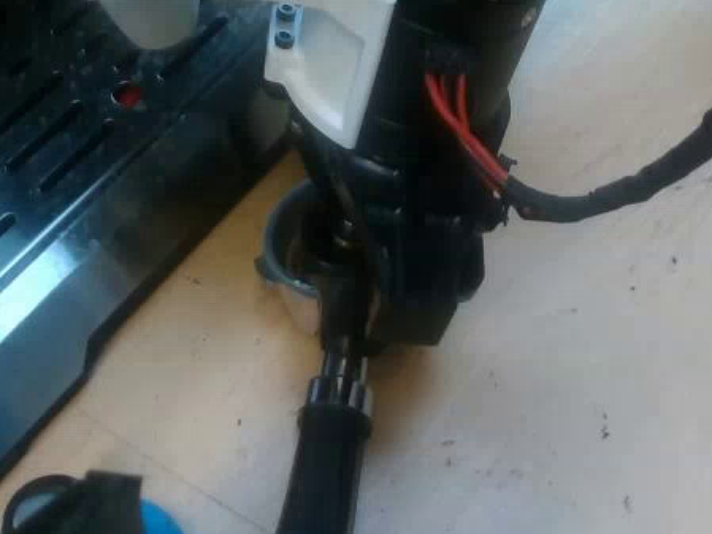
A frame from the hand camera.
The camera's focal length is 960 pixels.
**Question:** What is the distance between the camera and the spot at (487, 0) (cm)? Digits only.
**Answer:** 22.9

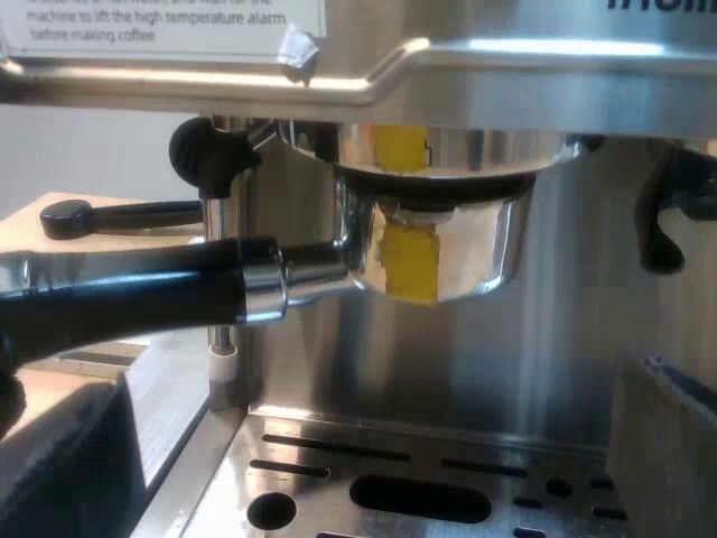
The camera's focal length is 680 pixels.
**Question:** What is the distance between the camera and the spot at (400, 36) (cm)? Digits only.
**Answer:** 13.1

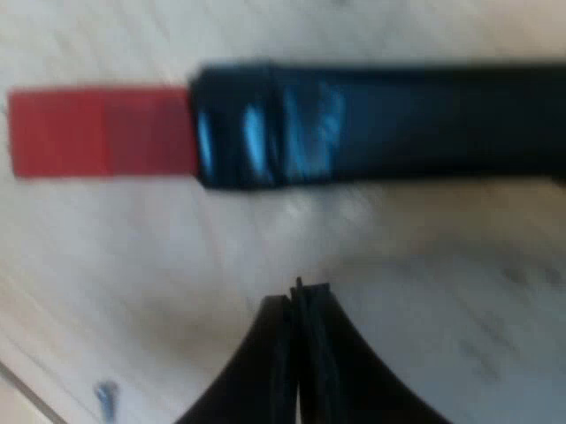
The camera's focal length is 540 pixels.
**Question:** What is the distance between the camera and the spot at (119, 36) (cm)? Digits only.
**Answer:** 14.0

